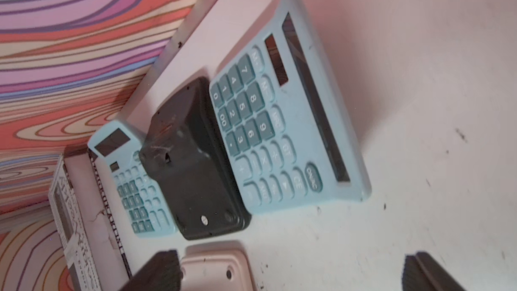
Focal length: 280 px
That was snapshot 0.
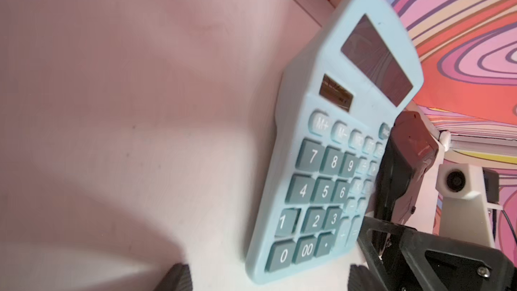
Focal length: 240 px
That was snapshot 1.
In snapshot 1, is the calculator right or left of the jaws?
Right.
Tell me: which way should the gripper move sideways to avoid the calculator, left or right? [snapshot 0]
Right.
